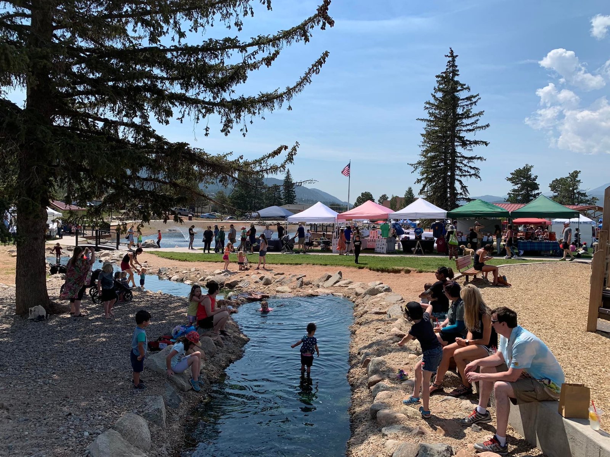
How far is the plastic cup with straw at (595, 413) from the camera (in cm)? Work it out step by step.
Endpoints: (594, 402), (590, 427)
Actual span: about 22.1 cm
Span in pixels = sqrt((594 - 590)^2 + (427 - 402)^2) = 25 px
Focal length: about 430 px
Depth = focal length * actual span / span in pixels = 430 * 22.1 / 25 = 380.1 cm
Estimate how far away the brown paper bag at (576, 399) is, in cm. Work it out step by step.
Endpoints: (574, 383), (574, 418)
Actual span: about 31.6 cm
Span in pixels = 418 - 383 = 35 px
Depth = focal length * actual span / span in pixels = 430 * 31.6 / 35 = 388.2 cm
